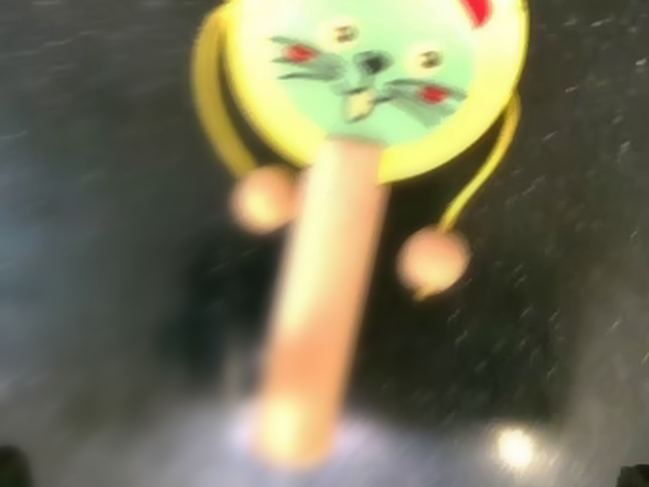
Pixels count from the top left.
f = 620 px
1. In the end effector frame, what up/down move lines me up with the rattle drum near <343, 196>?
3.6 cm up
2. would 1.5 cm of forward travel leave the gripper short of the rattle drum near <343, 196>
yes
